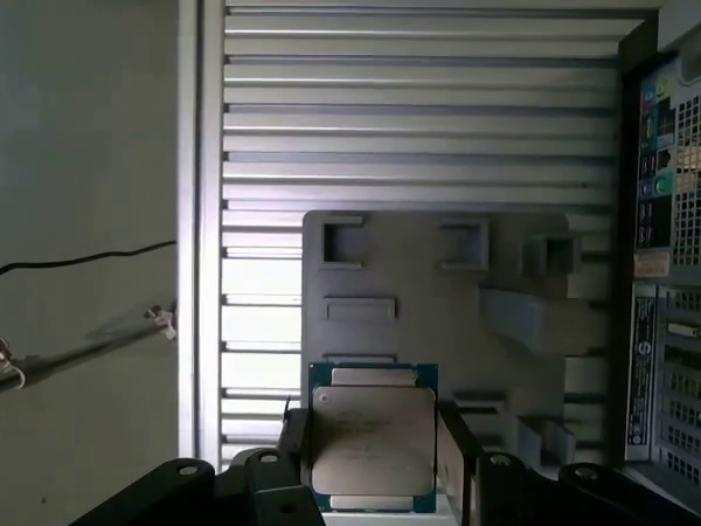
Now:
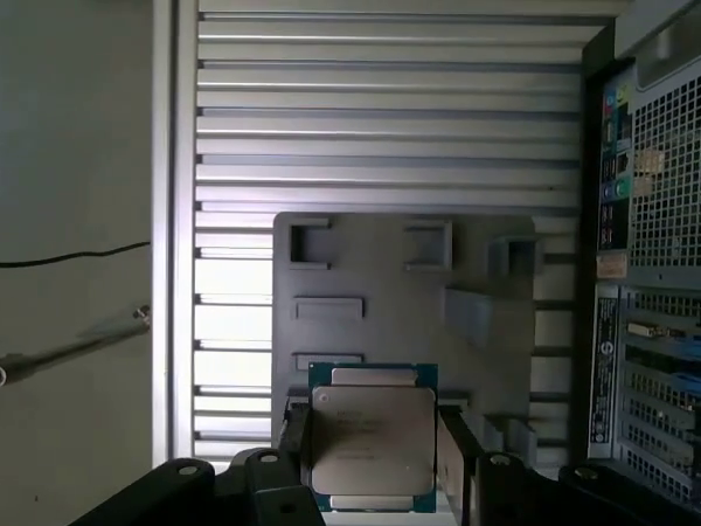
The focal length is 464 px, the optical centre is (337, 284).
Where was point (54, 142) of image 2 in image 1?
[60, 141]
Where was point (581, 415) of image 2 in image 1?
[617, 417]
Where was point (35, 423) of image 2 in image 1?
[41, 425]
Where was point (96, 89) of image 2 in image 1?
[102, 88]
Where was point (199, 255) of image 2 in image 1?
[225, 255]
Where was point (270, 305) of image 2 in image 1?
[299, 306]
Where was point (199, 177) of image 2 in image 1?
[226, 175]
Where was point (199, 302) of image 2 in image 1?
[225, 302]
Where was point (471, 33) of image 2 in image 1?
[504, 27]
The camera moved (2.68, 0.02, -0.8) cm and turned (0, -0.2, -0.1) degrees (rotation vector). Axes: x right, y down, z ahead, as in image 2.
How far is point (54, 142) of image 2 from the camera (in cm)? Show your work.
In image 1: (60, 141)
Lens distortion: small
Without the rotation = (60, 141) rotated by (0, 0.2, 0.1) degrees = (62, 141)
Disparity in x = 62 - 54 = 8 px, too small to triangulate
Depth ~ 124.4 cm
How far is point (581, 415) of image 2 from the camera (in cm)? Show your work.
In image 1: (617, 417)
Lens distortion: small
Without the rotation = (617, 417) rotated by (0, 0.2, 0.1) degrees = (619, 418)
Disparity in x = 619 - 581 = 38 px
Pixels from centre = 619 - 337 = 282 px
Depth = (focal length * move right - pixels from centre * move ahead) / disparity = (464 * 2.68 - 282 * (-0.8)) / 38 = (1243.52 - (-225.6)) / 38 = 1469.12 / 38 = 38.7 cm
